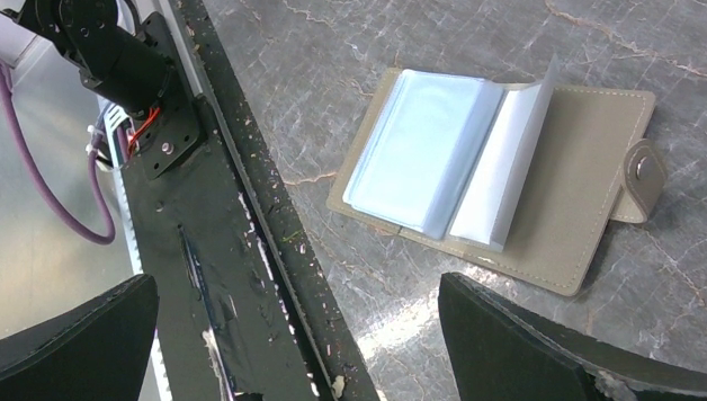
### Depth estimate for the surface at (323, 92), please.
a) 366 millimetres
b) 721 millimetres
a) 366 millimetres

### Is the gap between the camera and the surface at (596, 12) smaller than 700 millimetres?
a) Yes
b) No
a) Yes

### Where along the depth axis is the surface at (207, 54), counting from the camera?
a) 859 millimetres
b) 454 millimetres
b) 454 millimetres

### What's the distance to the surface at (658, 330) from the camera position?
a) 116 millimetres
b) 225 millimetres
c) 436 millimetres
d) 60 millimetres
b) 225 millimetres

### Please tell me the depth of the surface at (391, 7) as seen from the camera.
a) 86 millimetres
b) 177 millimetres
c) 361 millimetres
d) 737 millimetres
c) 361 millimetres

